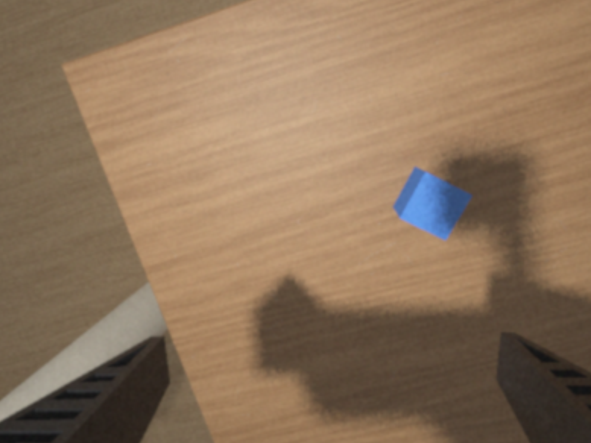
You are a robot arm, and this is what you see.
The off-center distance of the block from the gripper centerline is 2.4 inches right.
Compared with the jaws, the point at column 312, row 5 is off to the left.
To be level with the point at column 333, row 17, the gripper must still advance 5.9 inches.
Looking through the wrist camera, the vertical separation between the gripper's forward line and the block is 1.0 inches up.
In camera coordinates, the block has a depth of 8.7 inches.
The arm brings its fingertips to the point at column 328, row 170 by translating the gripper 0.0 inches left, 1.6 inches up and 5.7 inches forward.
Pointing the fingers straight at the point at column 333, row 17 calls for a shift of 0.1 inches right and 5.5 inches up.
